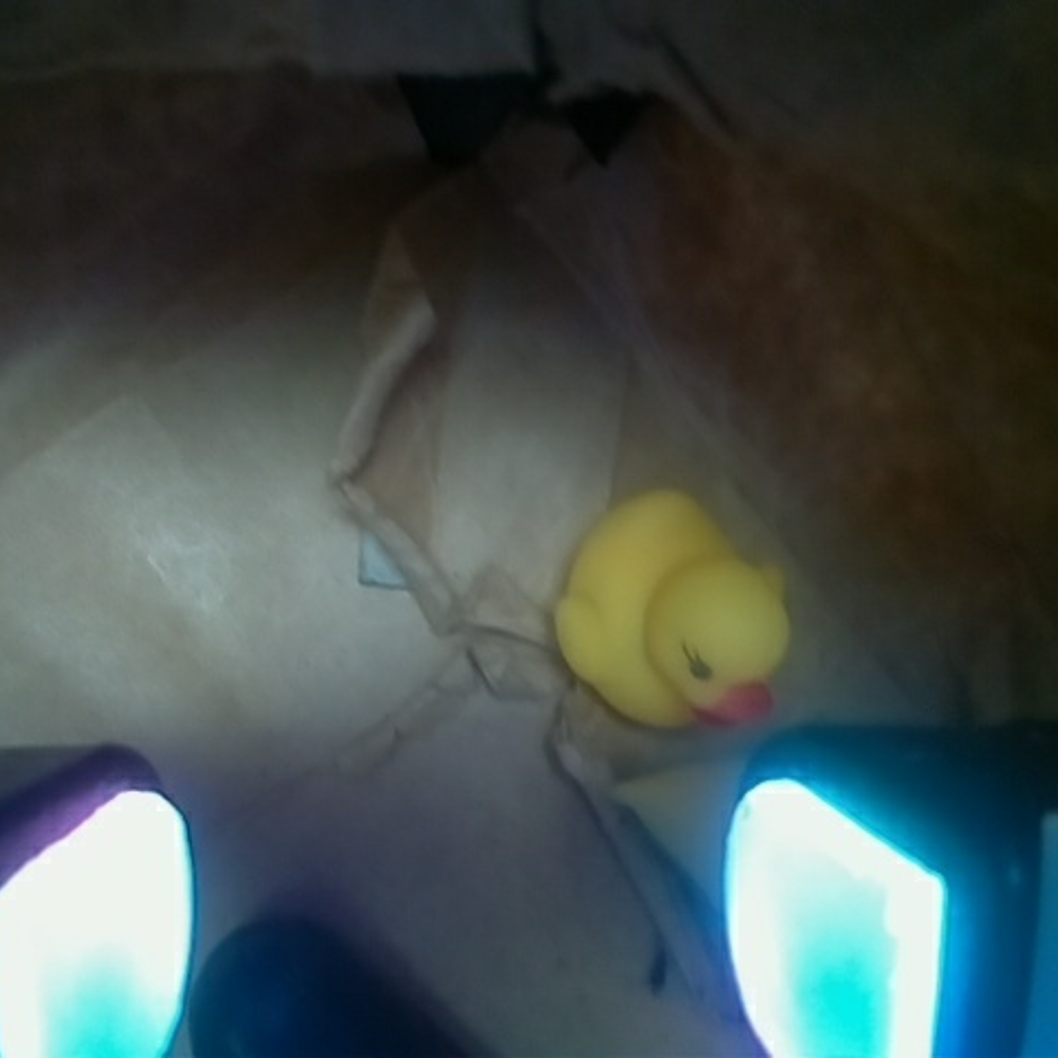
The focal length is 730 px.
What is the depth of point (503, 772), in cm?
11.5
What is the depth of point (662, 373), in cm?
12.0
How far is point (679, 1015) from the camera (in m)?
0.114
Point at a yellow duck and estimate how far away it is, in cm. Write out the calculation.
Pixel: (673, 627)
Edge pixels: (583, 543), (770, 704)
Span in the image = √((770 − 583)² + (704 − 543)²) = 247 px
True span ≈ 3.4 cm
Distance from the camera = focal length × true span ÷ span in the image = 730 × 3.4 ÷ 247 = 10.0 cm
